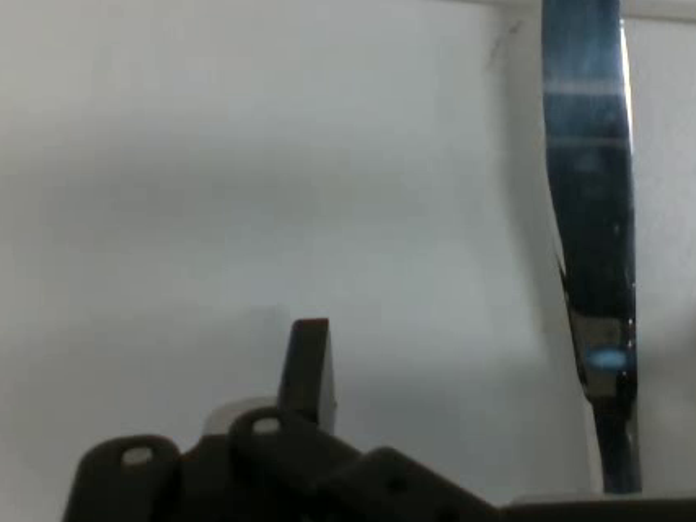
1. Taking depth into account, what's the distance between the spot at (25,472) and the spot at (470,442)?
Around 9.8 cm
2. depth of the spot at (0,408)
Around 22.3 cm
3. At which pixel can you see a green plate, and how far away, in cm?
I'd need a view that shows the green plate, and this one doesn't.
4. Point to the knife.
(589,178)
